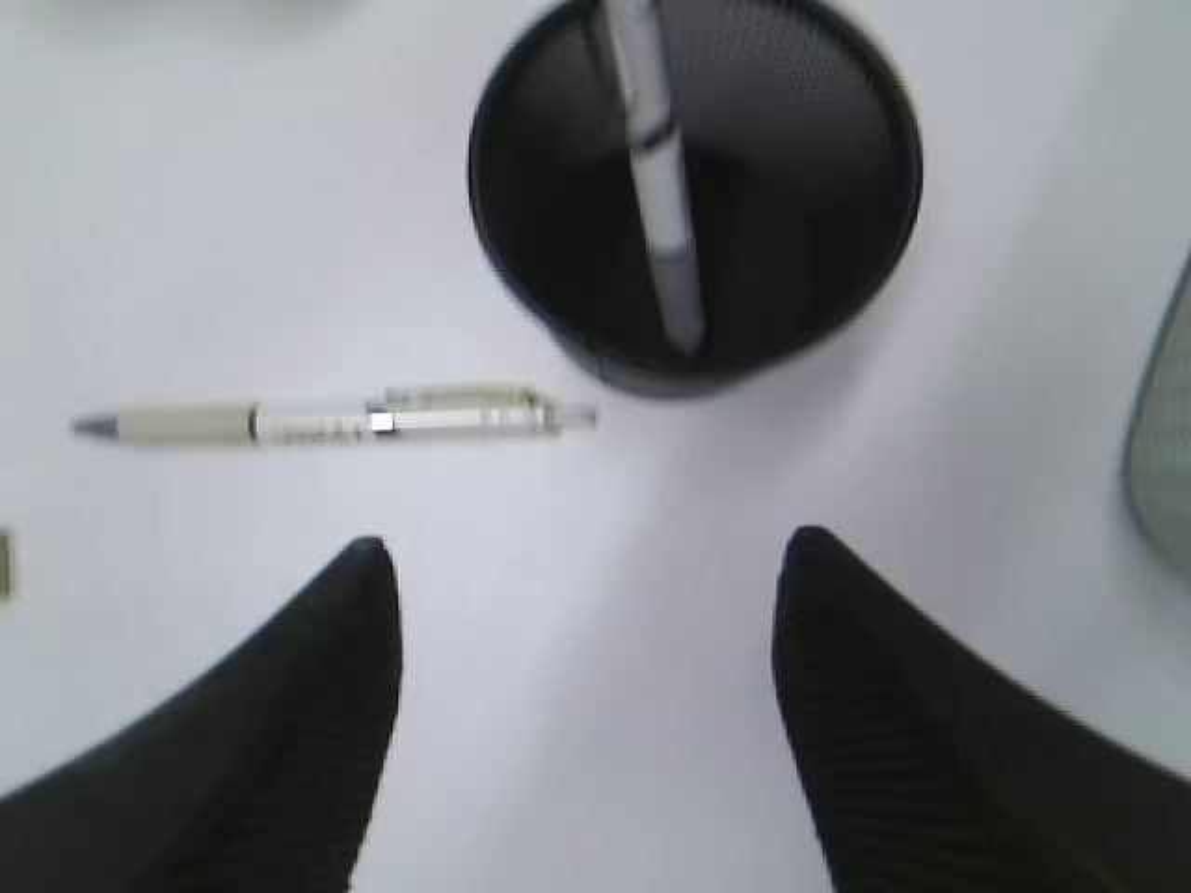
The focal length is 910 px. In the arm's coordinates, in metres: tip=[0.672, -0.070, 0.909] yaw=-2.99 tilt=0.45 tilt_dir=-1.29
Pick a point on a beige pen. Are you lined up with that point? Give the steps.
Beige pen: at (335, 423)
Spot straight below the gripper: (612, 512)
Gap right in the image ≈ -0.078 m
Gap up in the image ≈ 0.026 m
Image right, in the arm's axes = (cos(yaw), sin(yaw)) = (cos(-2.99), sin(-2.99)) = (-0.989, -0.151)
Image up, in the arm's axes = (-sin(yaw), cos(yaw)) = (0.151, -0.989)
Move = gap right · image right + gap up · image up = -0.078 · (-0.989, -0.151) + 0.026 · (0.151, -0.989) = (0.081, -0.014) m
New position = tip + move = (0.672, -0.070) + (0.081, -0.014) = (0.753, -0.084) m
Length of the move = √(0.081² + (-0.014)²) = 0.082 m
Lined up (within 0.02 m)? 0.082 ≥ 0.02, so no
